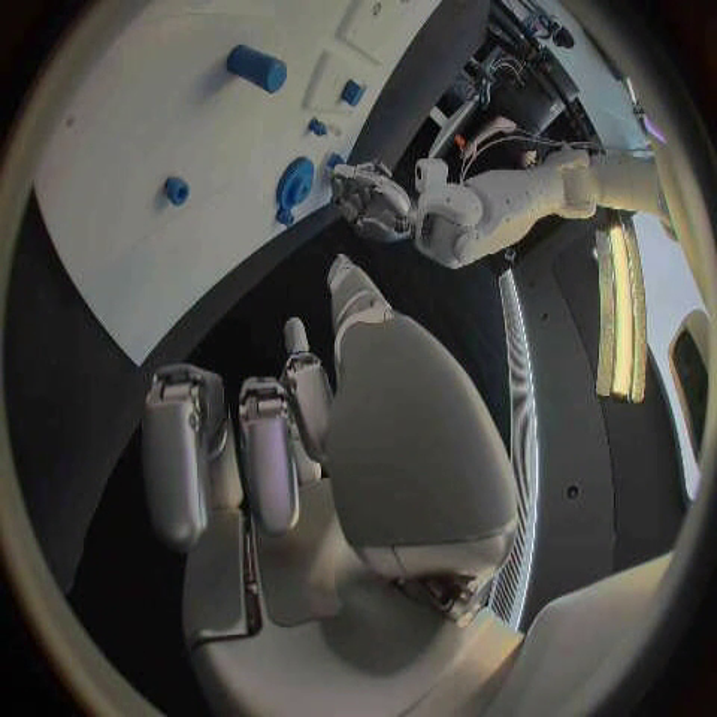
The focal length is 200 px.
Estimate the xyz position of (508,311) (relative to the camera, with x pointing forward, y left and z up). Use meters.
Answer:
(1.977, -1.867, 0.453)

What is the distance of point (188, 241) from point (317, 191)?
0.24m

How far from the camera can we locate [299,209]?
0.29 metres

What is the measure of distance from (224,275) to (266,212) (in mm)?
83

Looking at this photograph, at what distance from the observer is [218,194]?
132 millimetres

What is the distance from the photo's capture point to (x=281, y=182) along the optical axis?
0.650 ft

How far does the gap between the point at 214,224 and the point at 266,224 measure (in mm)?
97

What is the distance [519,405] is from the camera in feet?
4.37

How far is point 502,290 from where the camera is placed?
2263 mm

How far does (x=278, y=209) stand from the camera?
0.777ft

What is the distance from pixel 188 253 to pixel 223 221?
0.04 m

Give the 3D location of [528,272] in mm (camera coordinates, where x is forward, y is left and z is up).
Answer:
(1915, -2238, 880)

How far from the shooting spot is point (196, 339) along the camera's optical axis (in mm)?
250

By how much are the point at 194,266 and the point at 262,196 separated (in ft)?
0.32

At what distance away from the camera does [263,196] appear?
0.19 m

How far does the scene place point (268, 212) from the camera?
0.725 ft

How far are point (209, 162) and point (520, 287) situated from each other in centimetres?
296.4

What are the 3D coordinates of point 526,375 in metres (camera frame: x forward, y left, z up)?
(1.415, -1.558, -0.123)
